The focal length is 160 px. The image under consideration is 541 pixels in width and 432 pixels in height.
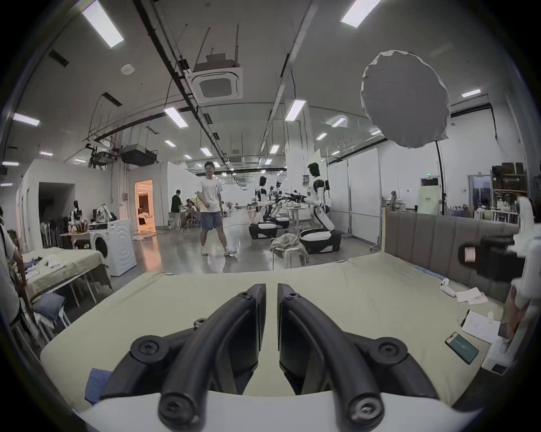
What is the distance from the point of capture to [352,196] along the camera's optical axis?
3248mm

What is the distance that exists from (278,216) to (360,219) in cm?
299.3

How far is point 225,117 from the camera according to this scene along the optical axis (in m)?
6.378

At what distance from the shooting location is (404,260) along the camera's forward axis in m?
0.884

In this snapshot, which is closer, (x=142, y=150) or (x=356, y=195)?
(x=356, y=195)

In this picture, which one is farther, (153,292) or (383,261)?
(383,261)

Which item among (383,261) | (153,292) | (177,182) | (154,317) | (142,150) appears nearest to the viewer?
(154,317)

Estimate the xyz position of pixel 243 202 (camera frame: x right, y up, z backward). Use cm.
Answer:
(-138.8, 73.8, -806.5)

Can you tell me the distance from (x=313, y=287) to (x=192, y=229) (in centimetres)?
640.5

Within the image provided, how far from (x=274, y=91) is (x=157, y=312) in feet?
21.815

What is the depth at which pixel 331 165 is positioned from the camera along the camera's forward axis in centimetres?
403.5

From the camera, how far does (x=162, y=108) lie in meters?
3.635

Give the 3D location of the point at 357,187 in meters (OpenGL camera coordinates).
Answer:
(1.832, 0.631, -3.054)

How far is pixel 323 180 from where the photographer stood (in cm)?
249.0

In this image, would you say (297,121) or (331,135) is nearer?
(297,121)

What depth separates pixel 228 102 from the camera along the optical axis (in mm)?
5330

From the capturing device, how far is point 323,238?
2543 millimetres

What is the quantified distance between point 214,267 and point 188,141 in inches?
303.38

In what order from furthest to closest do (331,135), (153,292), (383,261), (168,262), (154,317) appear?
(331,135) → (168,262) → (383,261) → (153,292) → (154,317)

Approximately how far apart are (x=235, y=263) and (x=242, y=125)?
7.120 m

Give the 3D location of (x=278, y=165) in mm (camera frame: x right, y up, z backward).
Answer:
(409, 2837, -8543)

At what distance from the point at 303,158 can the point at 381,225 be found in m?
4.513

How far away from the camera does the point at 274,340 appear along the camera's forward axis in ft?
1.453
